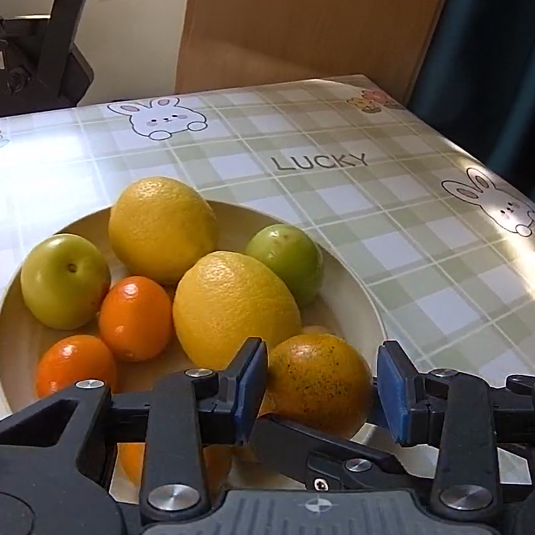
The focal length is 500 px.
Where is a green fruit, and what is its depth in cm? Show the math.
Position in the image: (283, 248)
Endpoints: (262, 230), (320, 287)
Span in pixels = sqrt((320 - 262)^2 + (287 - 230)^2) = 81 px
Physical span: about 4.2 cm
Distance from the camera = focal length * physical span / span in pixels = 500 * 4.2 / 81 = 25.9 cm
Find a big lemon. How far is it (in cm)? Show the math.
Position in the image: (228, 299)
Endpoints: (175, 329), (282, 281)
Span in pixels = sqrt((282 - 175)^2 + (329 - 281)^2) = 117 px
Physical span: about 5.2 cm
Distance from the camera = focal length * physical span / span in pixels = 500 * 5.2 / 117 = 22.2 cm
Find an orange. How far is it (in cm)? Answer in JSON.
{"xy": [135, 325], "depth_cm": 20.8}
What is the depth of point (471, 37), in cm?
56.3
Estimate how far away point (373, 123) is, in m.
0.51
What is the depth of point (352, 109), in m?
0.52
